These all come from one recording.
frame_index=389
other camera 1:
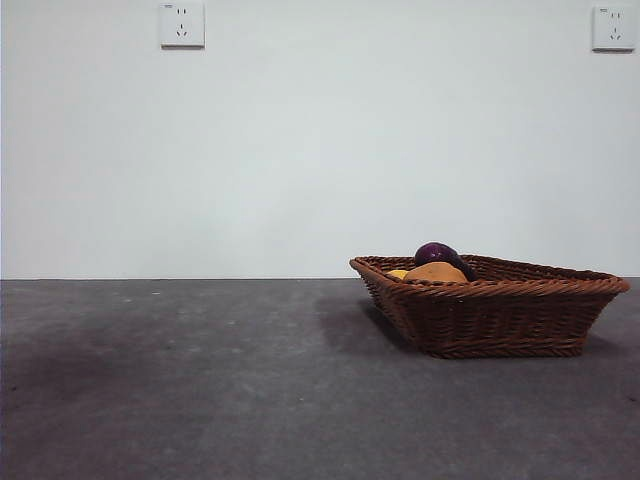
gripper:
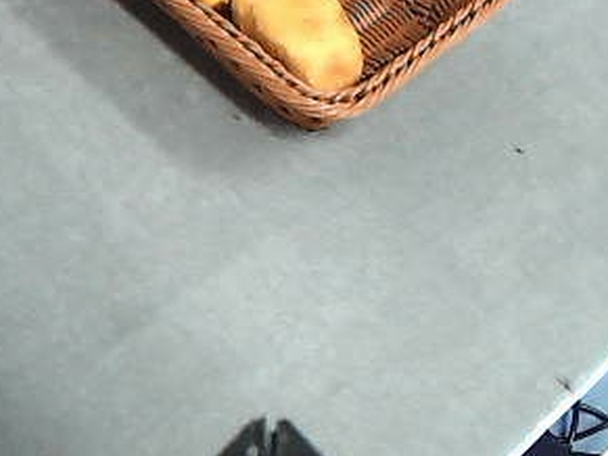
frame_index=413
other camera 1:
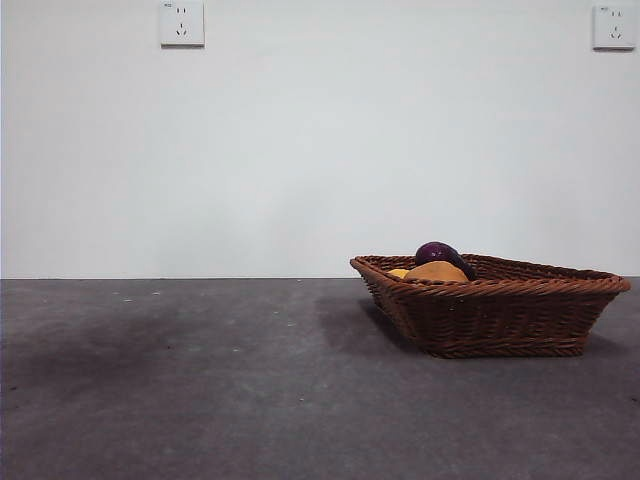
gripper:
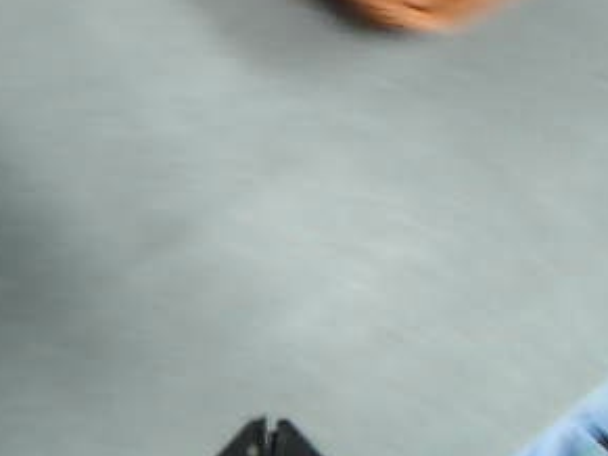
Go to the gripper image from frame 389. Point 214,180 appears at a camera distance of 550 mm.
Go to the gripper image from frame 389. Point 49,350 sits 477 mm from the camera.
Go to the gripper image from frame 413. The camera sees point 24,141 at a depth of 454 mm.
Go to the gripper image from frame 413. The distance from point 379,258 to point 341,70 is 107 mm.
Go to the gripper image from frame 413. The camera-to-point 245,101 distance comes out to 490 mm.
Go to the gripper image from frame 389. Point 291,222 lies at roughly 545 mm from the camera.
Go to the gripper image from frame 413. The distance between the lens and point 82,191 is 451 mm.
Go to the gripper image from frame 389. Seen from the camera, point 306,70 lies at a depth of 535 mm.
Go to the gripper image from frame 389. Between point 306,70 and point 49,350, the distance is 208 mm.
